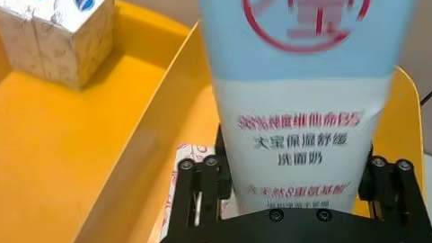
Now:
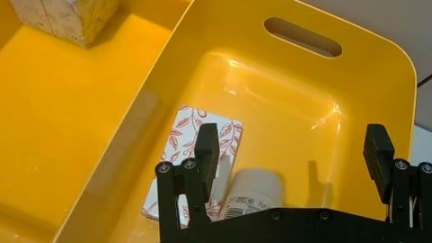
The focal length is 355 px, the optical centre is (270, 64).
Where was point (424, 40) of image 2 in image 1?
[421, 55]
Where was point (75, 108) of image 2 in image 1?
[67, 152]
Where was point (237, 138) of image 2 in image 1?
hidden
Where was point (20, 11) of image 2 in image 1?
[12, 54]
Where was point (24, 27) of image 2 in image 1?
[13, 73]
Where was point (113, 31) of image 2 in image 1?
[107, 73]
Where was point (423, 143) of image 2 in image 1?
[430, 169]
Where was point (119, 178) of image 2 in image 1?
[119, 219]
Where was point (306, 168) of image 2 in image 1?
hidden
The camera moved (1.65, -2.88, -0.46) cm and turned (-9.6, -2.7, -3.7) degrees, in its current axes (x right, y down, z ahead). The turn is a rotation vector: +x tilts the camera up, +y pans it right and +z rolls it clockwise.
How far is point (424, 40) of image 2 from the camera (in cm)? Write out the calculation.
In image 1: (421, 55)
Lens distortion: small
With the camera's turn undone = (421, 55) rotated by (9.6, 2.7, 3.7) degrees = (446, 5)
Parallax in y = 5 - 40 = -35 px
Pixels from centre = 5 - 64 = -59 px
Depth = (focal length * move down - pixels from centre * move ahead) / parallax = (355 * (-2.88) - (-59) * (-0.46)) / (-35) = (-1022.4 - 27.14) / (-35) = -1049.54 / (-35) = 30.0 cm
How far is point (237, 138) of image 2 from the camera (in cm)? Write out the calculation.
In image 1: hidden, so can't triangulate
Depth by eye ≈ 32.4 cm
